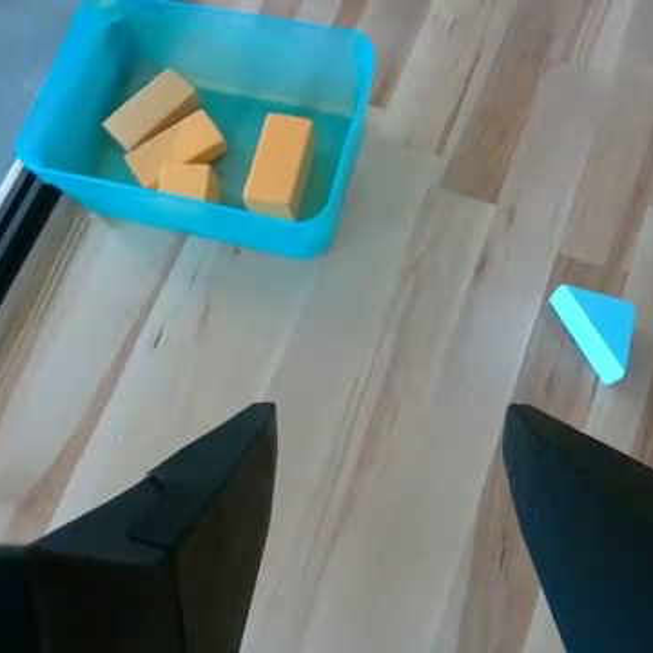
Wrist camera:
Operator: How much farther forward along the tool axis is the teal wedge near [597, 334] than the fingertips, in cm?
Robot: 20.2
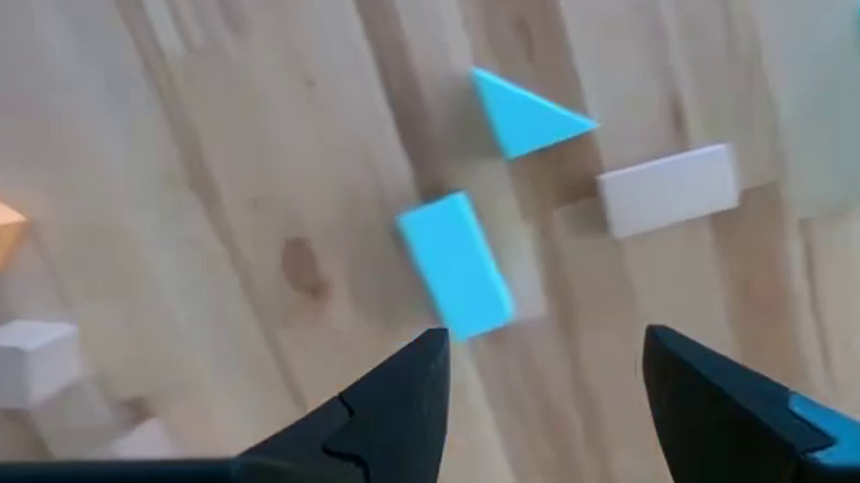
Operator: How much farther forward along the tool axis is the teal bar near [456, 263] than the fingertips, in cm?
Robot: 11.7
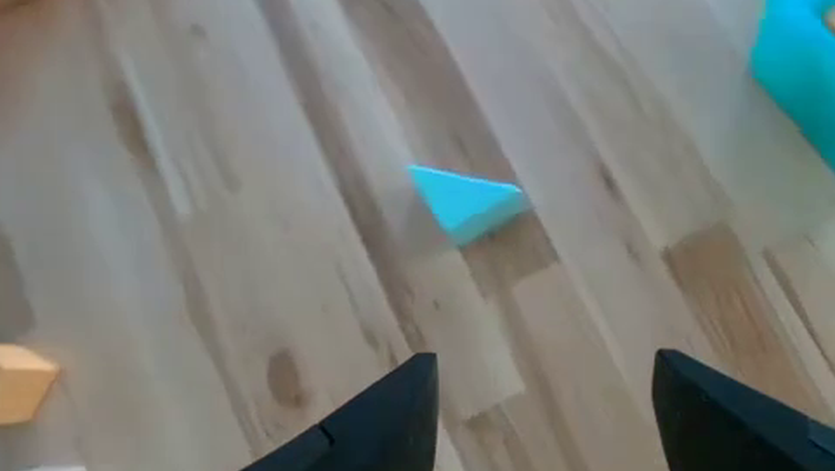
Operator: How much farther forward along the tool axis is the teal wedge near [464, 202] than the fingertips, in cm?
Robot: 16.2
